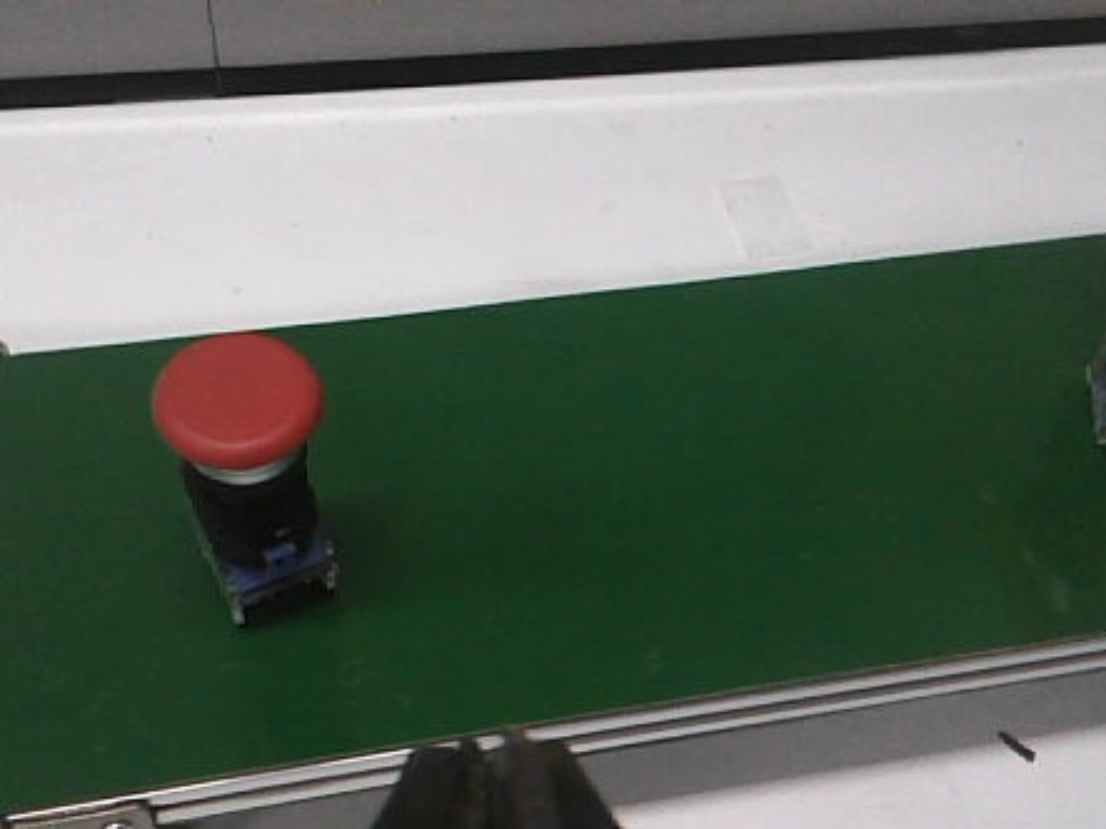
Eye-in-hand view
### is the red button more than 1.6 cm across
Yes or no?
Yes.

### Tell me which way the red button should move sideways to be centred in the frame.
right

